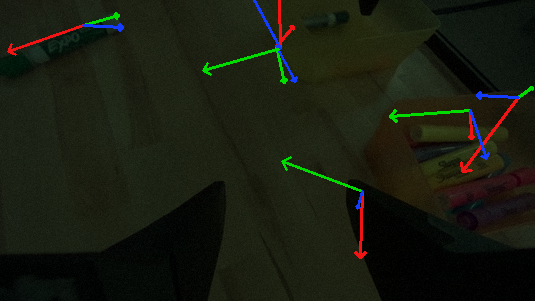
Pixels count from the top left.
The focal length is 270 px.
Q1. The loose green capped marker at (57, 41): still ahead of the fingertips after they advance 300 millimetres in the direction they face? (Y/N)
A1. N

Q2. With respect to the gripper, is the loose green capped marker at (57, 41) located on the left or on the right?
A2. Hmm, left.

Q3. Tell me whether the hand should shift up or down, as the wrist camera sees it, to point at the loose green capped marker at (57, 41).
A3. Up in the wrist-cam view.

